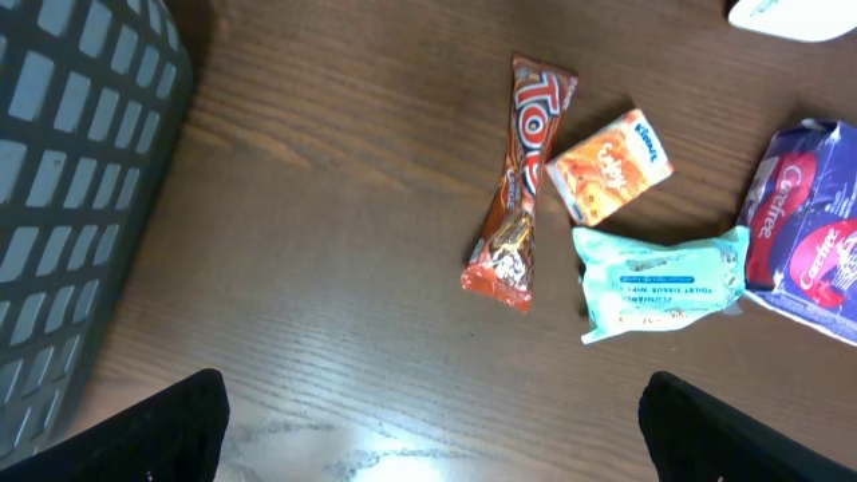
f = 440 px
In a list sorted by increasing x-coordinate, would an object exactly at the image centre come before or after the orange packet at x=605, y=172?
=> before
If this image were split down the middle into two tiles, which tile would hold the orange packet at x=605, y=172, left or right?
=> right
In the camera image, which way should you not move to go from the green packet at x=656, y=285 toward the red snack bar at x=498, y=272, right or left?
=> right
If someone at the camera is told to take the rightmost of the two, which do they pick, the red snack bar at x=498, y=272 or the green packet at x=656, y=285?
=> the green packet
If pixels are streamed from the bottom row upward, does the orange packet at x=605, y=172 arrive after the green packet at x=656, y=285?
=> yes
